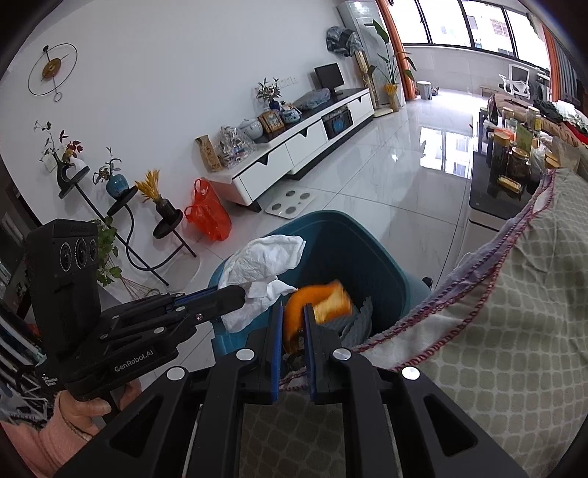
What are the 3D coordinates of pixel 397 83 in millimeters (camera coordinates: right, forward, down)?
(1399, 2074, -2215)

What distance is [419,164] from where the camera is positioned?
1.38 m

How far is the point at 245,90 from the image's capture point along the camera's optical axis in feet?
4.60

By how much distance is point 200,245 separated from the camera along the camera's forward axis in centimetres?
155.1

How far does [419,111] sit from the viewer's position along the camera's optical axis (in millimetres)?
2054

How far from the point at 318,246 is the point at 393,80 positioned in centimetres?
309.4

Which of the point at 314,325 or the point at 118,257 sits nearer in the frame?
the point at 314,325

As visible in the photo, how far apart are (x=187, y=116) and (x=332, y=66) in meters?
1.73

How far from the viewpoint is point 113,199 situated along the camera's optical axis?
98.2 centimetres

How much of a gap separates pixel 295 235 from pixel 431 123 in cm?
250.0

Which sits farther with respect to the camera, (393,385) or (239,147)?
(239,147)

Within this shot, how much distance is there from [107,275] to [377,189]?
5.798 ft

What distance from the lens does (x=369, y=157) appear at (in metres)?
1.62

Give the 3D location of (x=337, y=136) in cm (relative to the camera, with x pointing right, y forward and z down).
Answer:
(42.0, 180.1, -104.8)

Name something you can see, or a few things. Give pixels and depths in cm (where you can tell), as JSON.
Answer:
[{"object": "orange peel", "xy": [316, 302]}, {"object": "tissue", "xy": [265, 257], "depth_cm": 17.3}, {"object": "bin", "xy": [386, 257], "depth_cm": 20.5}, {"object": "orange plastic bag", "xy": [208, 213], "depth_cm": 138.9}, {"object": "green checked cloth", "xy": [496, 331]}, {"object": "plant stand", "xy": [121, 206], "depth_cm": 94.1}]

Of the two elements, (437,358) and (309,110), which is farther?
(309,110)

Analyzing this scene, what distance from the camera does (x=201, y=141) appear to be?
1.30 metres

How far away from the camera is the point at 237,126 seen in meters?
1.49
